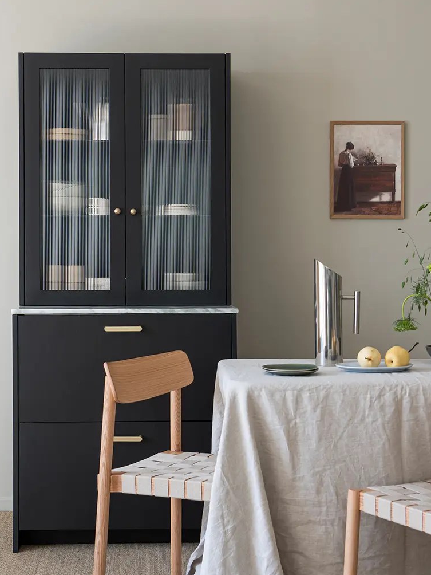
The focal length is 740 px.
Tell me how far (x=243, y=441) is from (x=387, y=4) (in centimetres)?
217

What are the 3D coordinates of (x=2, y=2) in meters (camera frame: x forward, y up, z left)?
(3.17, 1.20, 0.90)

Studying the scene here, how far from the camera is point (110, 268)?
284 centimetres

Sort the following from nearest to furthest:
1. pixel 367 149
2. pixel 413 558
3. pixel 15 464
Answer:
pixel 413 558 < pixel 15 464 < pixel 367 149

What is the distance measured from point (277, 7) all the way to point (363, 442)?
6.68 feet

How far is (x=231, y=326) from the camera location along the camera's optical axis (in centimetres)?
275

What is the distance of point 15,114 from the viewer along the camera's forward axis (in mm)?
3186

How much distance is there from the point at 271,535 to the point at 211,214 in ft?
4.37

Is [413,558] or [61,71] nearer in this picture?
[413,558]

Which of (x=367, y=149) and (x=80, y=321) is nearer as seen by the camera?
(x=80, y=321)

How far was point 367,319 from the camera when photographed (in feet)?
10.7

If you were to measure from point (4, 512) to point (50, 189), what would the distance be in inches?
55.6

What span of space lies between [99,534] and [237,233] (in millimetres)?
1552

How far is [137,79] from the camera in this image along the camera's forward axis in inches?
112

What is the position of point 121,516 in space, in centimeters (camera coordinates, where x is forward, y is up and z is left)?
(274, -85, 35)

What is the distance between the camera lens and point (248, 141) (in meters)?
3.22

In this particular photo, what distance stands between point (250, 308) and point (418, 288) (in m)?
1.02

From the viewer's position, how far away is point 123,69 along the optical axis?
2.83 meters

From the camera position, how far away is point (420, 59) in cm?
323

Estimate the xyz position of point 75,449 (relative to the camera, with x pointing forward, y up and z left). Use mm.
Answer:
(2744, -602, 518)

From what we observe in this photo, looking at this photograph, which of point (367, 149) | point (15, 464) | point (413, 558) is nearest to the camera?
point (413, 558)

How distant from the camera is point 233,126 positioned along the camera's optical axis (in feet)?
10.6
